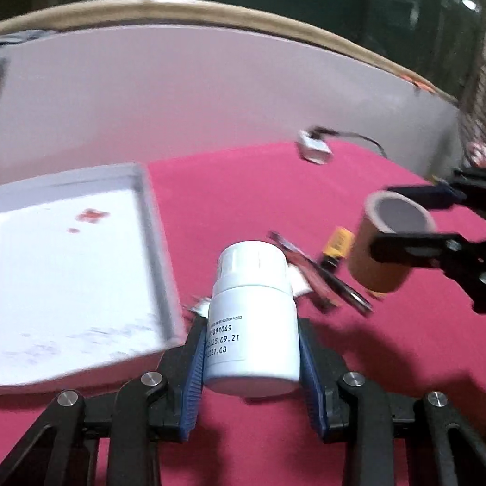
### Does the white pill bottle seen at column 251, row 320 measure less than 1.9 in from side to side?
Yes

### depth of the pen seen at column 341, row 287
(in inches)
10.7 in

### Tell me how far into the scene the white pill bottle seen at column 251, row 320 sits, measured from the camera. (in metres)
0.091 m

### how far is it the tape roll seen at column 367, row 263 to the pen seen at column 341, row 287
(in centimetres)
11.7 cm

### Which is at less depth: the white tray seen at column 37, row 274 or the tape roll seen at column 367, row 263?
The tape roll

